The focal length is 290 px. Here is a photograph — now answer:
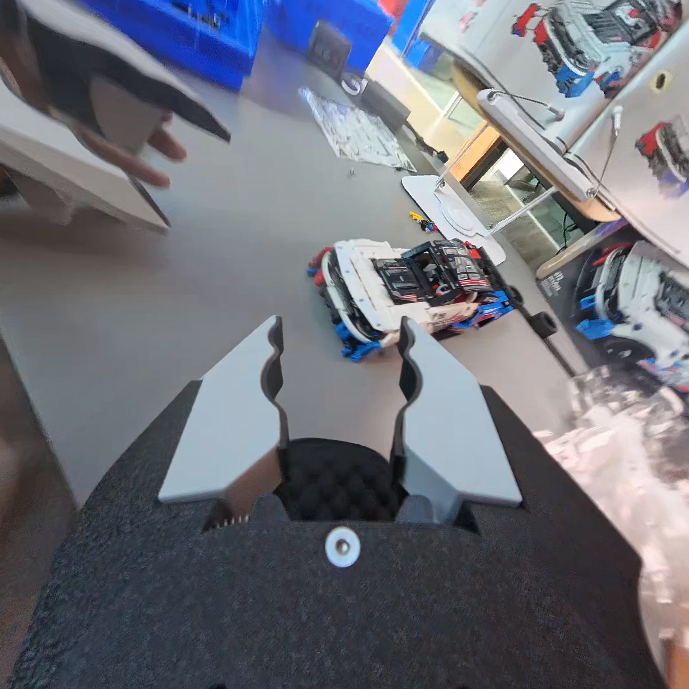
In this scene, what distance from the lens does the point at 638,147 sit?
1.202 feet

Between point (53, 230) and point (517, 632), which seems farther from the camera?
point (53, 230)

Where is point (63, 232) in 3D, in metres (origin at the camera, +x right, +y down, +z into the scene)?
(-0.205, -0.082, 0.211)

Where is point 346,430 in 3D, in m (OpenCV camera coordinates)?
(0.001, 0.074, 0.246)

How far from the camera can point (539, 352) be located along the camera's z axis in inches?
18.62

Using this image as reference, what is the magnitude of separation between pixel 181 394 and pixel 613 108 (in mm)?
558

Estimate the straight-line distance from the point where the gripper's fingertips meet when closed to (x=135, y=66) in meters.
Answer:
0.18

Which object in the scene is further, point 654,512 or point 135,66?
point 654,512

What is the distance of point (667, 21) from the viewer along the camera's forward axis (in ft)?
1.06

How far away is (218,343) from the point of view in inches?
8.96

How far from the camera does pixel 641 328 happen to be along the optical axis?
469 mm

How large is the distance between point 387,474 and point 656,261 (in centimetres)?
55.5

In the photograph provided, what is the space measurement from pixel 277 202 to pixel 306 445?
27.6 centimetres

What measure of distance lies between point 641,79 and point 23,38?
568 millimetres

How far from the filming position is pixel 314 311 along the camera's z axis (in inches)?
11.35

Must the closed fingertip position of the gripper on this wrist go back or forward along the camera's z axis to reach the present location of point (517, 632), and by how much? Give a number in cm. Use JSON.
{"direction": "back", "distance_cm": 11.2}

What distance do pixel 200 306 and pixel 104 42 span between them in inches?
6.00

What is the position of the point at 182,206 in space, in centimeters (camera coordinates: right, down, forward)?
(-15.2, -13.0, 27.2)

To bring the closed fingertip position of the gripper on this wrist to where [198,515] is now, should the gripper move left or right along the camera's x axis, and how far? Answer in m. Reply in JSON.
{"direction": "left", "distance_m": 0.029}

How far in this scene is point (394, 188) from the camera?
493 millimetres

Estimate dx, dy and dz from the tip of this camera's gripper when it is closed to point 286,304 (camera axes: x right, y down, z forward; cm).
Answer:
(-5.5, -2.4, 12.4)

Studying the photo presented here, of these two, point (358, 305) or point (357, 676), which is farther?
point (358, 305)

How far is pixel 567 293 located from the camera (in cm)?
55.4

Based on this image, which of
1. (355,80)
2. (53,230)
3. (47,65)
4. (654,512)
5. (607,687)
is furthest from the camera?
(355,80)

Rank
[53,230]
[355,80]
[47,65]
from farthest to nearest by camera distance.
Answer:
[355,80]
[53,230]
[47,65]

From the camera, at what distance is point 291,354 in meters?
0.26

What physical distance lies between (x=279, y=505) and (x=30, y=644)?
16.1cm
